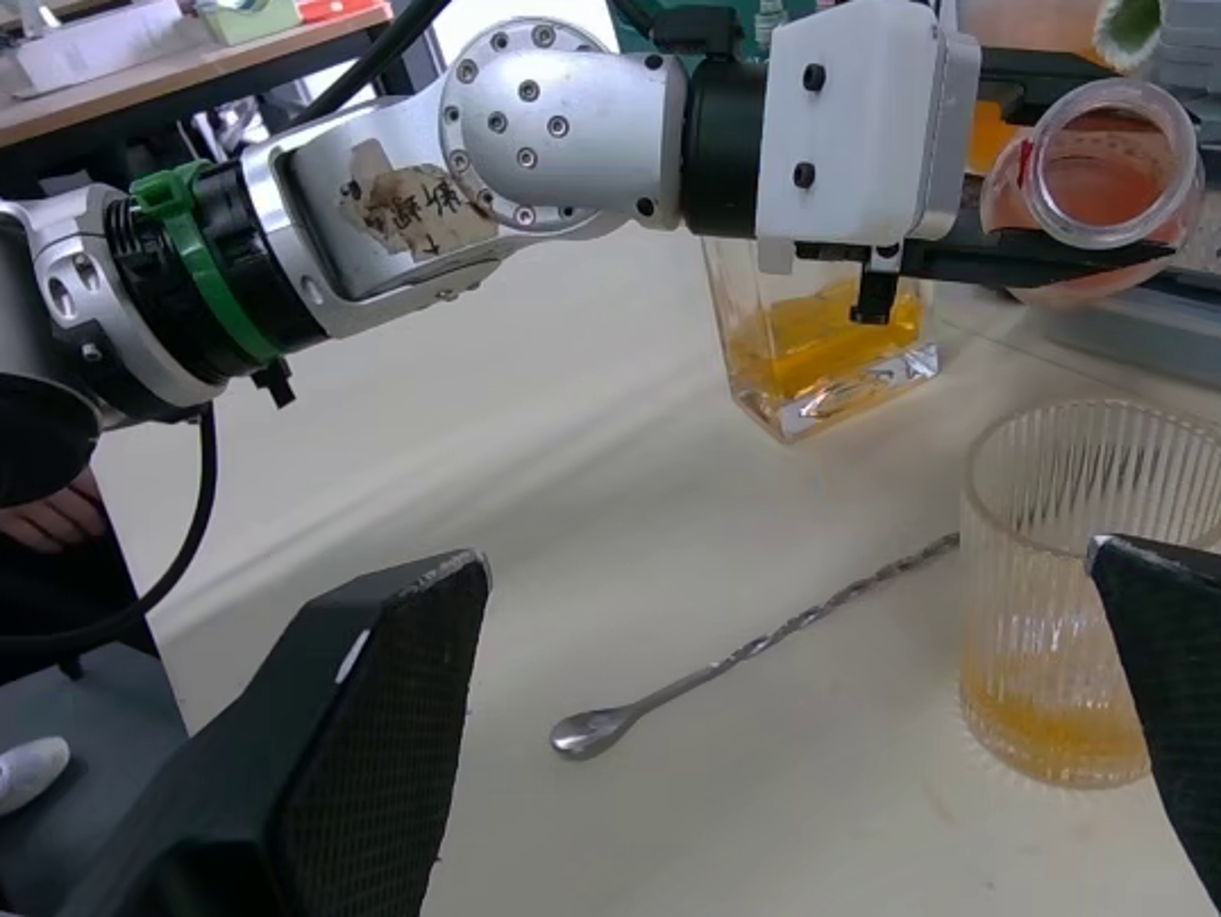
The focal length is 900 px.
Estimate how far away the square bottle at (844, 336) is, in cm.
41.5
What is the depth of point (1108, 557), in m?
0.100
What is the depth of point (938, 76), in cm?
20.1
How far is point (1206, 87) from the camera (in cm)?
38.5
